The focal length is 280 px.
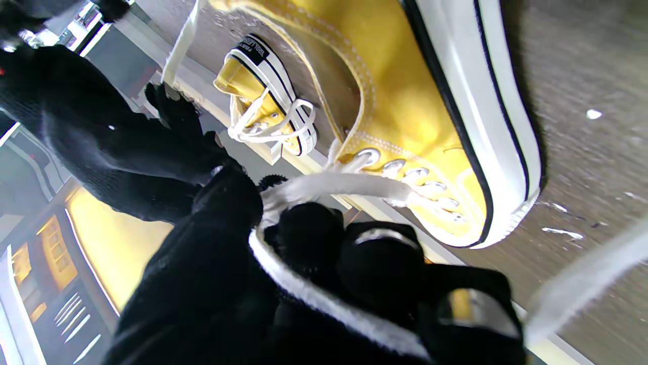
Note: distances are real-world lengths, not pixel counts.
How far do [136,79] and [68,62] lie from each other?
82.2 centimetres

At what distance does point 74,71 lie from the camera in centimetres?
14.0

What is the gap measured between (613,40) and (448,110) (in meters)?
0.047

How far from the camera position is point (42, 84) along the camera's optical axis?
0.132m

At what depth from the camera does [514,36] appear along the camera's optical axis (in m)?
0.099

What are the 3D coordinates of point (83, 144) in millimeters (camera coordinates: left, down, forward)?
(116, -27, 138)

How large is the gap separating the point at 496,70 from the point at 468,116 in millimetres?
17

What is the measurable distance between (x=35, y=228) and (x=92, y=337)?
364 millimetres

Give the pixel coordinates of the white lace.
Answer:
(334, 185)

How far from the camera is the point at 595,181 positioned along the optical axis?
0.127 m

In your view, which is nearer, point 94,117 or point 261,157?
point 94,117

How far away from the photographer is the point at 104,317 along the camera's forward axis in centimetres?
58.2

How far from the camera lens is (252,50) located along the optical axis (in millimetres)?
280

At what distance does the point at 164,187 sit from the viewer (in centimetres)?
17.3

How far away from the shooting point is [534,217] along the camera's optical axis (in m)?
0.189

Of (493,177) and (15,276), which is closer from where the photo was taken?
(493,177)

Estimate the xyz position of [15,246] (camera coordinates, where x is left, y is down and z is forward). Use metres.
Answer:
(0.790, 0.130, 0.715)

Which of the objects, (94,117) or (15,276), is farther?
(15,276)
